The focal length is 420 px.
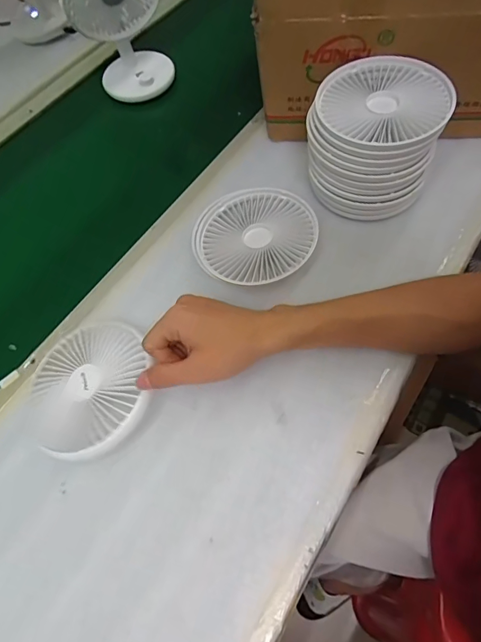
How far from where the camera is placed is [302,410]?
1.293 feet

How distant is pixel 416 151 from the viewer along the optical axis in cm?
37.9

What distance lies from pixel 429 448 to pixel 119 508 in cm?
35.8

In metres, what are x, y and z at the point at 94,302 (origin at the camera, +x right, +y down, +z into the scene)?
(-0.156, -0.022, 0.467)

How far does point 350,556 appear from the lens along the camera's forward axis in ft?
1.67

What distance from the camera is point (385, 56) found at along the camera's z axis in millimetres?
417

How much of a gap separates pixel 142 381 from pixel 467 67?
1.525ft

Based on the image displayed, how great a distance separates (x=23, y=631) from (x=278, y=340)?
29.8 cm

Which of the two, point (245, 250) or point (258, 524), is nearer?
point (258, 524)

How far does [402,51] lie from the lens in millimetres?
410

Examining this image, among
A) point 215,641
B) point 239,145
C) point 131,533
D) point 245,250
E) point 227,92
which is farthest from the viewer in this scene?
point 227,92

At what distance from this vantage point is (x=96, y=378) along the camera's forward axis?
40.7 centimetres

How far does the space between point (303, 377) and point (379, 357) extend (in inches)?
2.92

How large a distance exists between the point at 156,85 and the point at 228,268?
0.37 m

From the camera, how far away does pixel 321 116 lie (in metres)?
0.40

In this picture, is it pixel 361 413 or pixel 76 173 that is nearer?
pixel 361 413

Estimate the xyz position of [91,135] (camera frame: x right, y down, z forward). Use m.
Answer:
(-0.251, -0.317, 0.713)

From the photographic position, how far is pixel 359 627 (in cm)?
95.5

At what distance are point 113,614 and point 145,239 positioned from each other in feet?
1.19

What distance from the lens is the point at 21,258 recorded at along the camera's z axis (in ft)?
2.58

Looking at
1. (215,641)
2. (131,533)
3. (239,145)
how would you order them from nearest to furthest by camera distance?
(215,641) → (131,533) → (239,145)

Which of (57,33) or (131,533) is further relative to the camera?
(57,33)

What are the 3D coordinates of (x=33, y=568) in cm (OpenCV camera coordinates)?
(-16.8, 20.1, 37.8)
